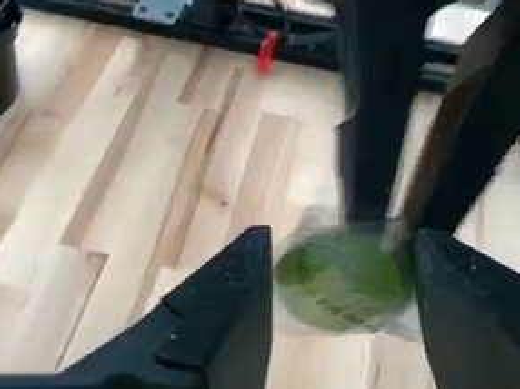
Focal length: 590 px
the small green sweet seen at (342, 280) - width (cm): 2
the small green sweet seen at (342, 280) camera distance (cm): 11
